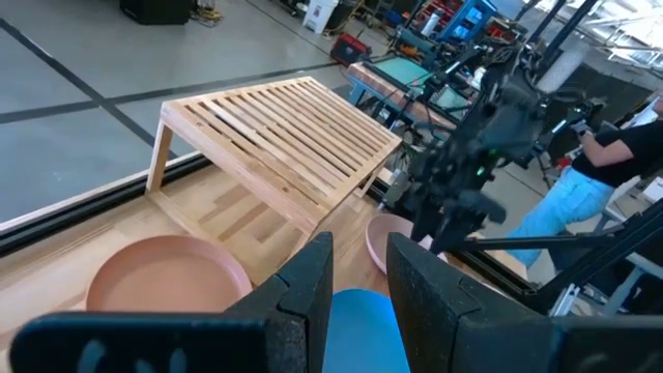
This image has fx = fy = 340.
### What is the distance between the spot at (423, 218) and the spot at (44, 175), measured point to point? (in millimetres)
around 1628 millimetres

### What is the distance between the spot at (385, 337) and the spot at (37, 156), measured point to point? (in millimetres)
around 1717 millimetres

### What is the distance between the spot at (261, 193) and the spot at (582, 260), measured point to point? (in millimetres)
around 684 millimetres

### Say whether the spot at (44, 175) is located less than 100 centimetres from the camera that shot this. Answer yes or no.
no

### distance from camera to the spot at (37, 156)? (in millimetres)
around 1461 millimetres

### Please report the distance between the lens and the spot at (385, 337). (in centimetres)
around 51.8 centimetres

